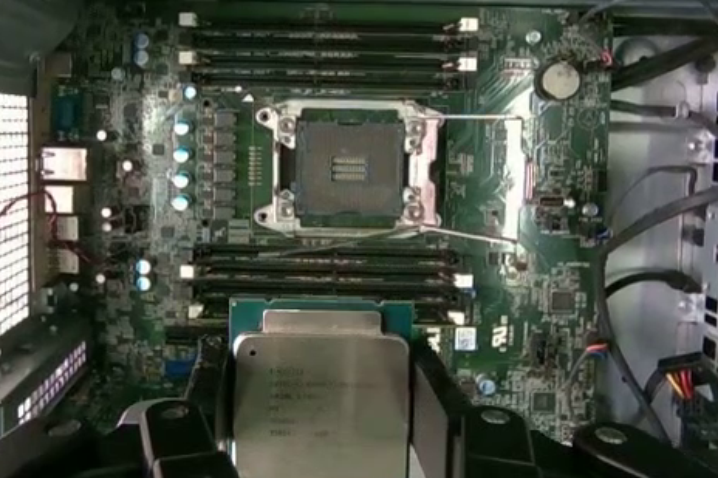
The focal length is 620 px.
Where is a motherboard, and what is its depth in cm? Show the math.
Pixel: (369, 152)
Opposite edges: (77, 208), (604, 226)
Size in the image = √((604 − 77)² + (226 − 208)²) = 527 px
Physical size ≈ 28.9 cm
Distance = focal length × physical size ÷ size in the image = 620 × 28.9 ÷ 527 = 34.0 cm
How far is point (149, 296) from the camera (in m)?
0.35
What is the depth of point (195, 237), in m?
0.34
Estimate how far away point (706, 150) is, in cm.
34.8
